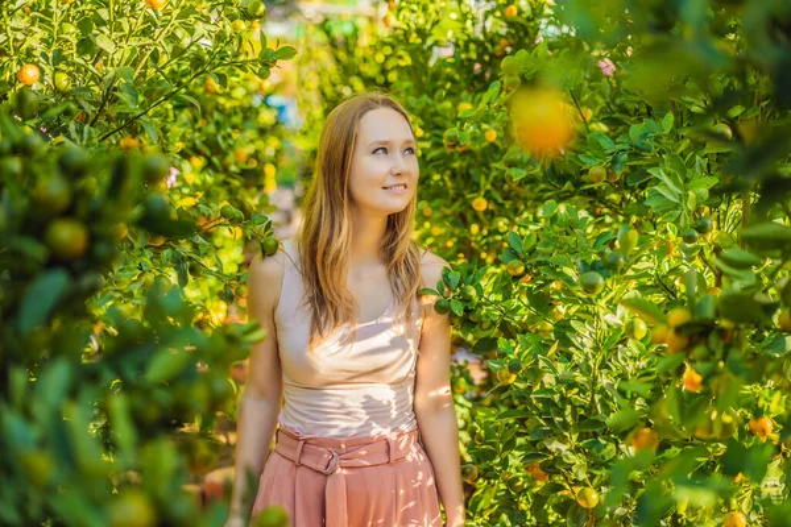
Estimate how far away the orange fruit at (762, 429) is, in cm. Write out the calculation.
Opposite edges: (764, 415), (764, 440)
Actual size ~ 3.9 cm
Size in pixels = 440 - 415 = 25 px
Focal length ~ 840 px
Depth = focal length * actual size / size in pixels = 840 * 3.9 / 25 = 131.0 cm
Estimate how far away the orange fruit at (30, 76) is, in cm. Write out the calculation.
Opposite edges: (17, 74), (40, 74)
Actual size ~ 3.9 cm
Size in pixels = 40 - 17 = 23 px
Depth = focal length * actual size / size in pixels = 840 * 3.9 / 23 = 142.4 cm
